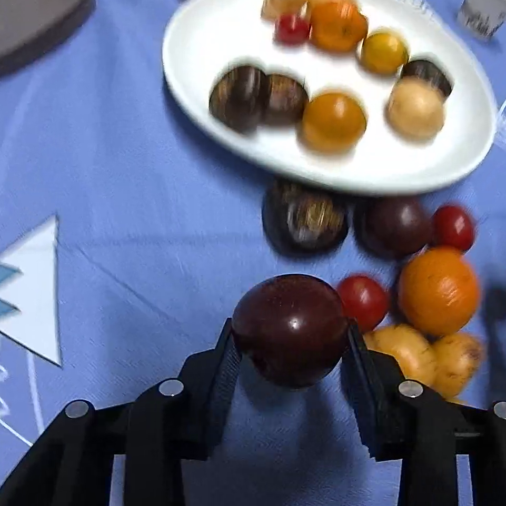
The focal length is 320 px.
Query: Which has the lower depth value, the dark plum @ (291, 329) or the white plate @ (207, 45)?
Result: The dark plum
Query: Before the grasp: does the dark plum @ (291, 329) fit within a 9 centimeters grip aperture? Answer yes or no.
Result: Yes
